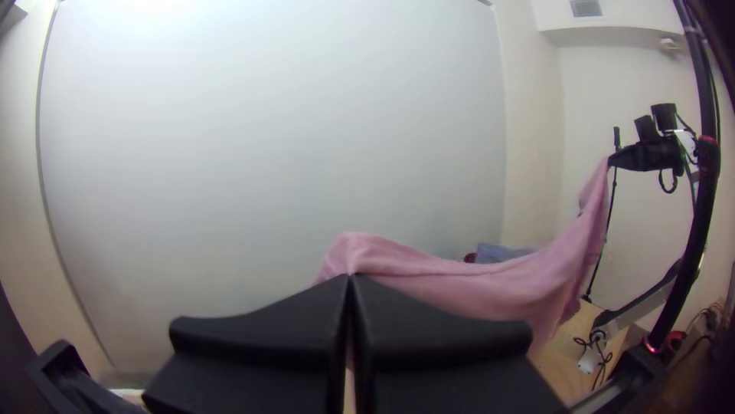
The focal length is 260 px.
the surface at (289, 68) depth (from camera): 64.9 centimetres.
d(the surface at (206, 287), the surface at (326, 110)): 62.5 centimetres.
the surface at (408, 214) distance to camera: 91.6 centimetres.
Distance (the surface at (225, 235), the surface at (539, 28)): 213.5 centimetres.
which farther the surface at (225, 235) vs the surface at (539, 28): The surface at (539, 28).
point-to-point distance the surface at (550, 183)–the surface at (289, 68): 170.7 centimetres.
